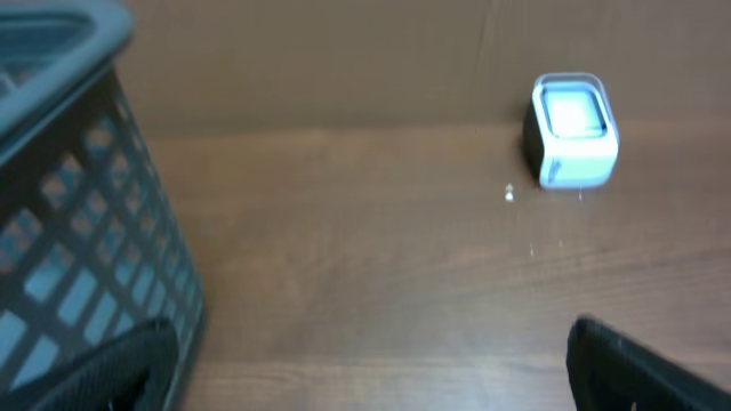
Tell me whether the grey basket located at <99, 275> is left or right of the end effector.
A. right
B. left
B
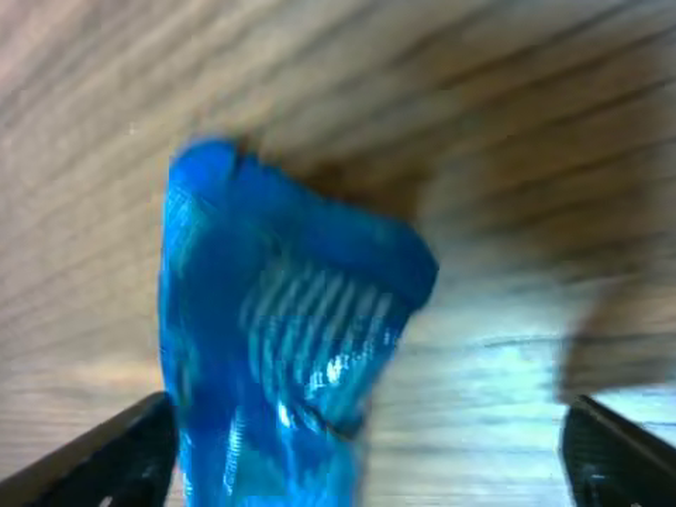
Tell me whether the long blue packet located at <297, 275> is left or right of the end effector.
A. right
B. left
B
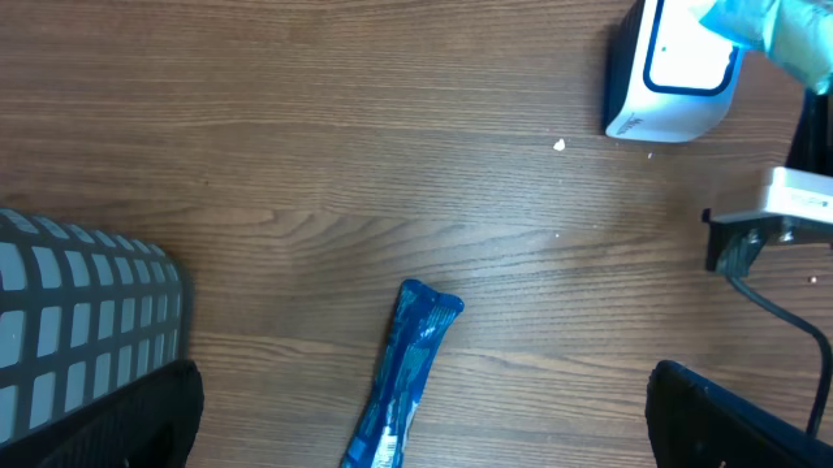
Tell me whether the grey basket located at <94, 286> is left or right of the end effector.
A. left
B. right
A
